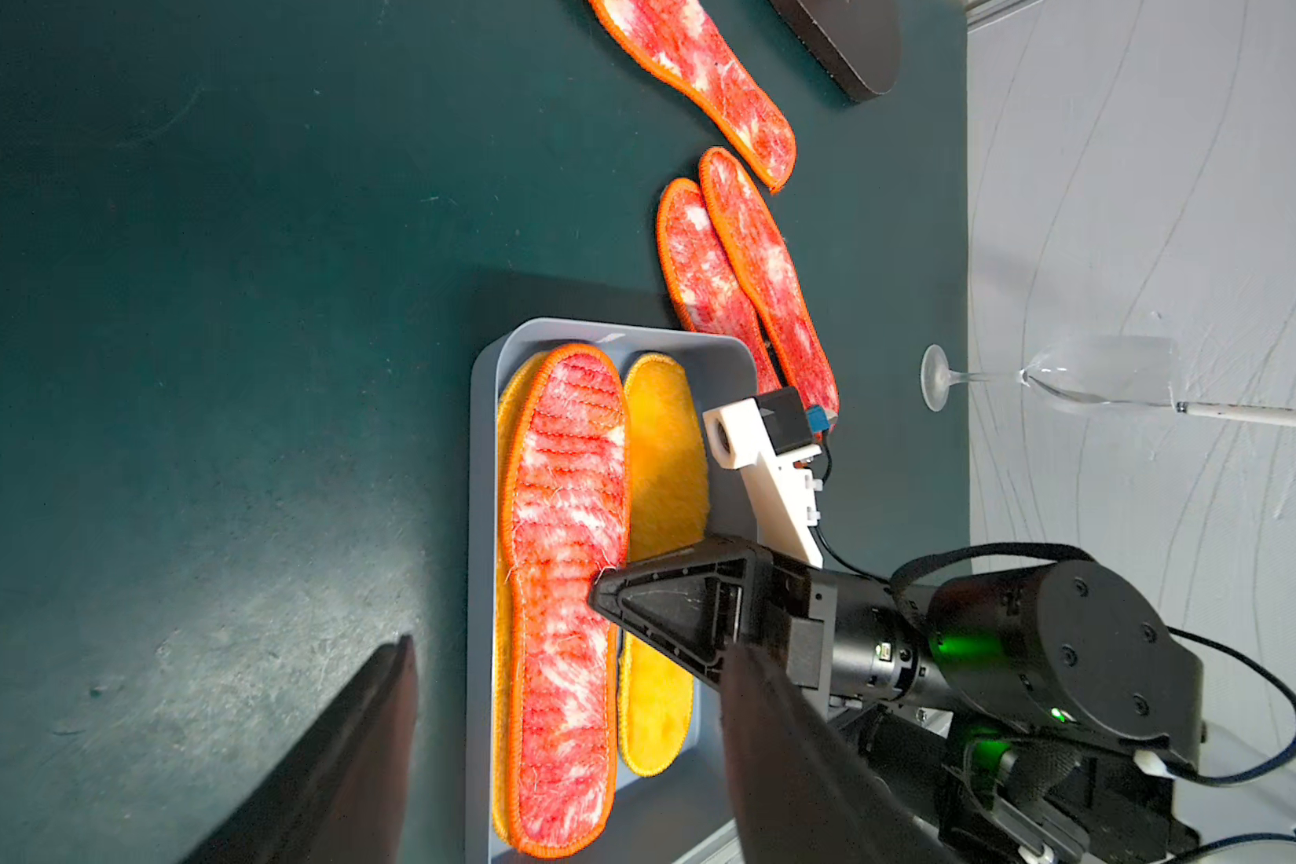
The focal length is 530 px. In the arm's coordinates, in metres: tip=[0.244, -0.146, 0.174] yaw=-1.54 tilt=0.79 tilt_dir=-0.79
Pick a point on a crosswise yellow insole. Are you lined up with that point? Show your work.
Crosswise yellow insole: pixel (668, 456)
Going straight down, the gripper lands at: (346, 517)
Gap right in the picture ~ 0.185 m
Gap up in the picture ~ 0.014 m
Picture right, in the arm's axes = (cos(yaw), sin(yaw)) = (cos(-1.54), sin(-1.54)) = (0.031, -1.000)
Picture up, in the arm's axes = (-sin(yaw), cos(yaw)) = (1.000, 0.031)
Move = gap right * picture right + gap up * picture up = 0.185 * (0.031, -1.000) + 0.014 * (1.000, 0.031) = (0.020, -0.185) m
Goal = tip + move = (0.244, -0.146) + (0.020, -0.185) = (0.264, -0.331) m
Distance to move = sqrt(0.020**2 + (-0.185)**2) = 0.186 m
Lined up (within 0.02 m)? 0.186 >= 0.02, so no
